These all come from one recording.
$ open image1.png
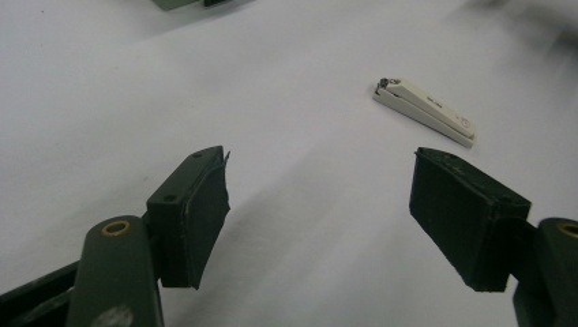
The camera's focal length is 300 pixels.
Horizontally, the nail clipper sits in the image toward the right.
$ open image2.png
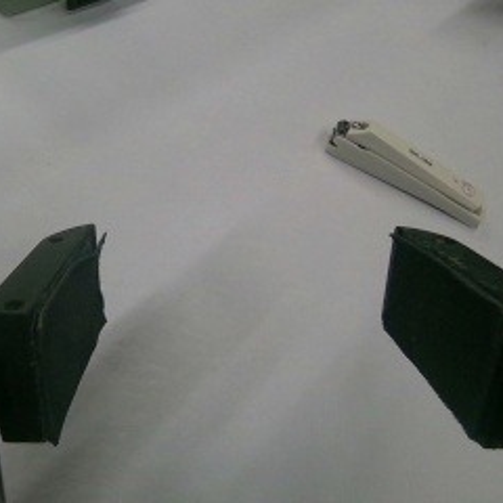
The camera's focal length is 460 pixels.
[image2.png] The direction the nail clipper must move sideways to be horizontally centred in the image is left.
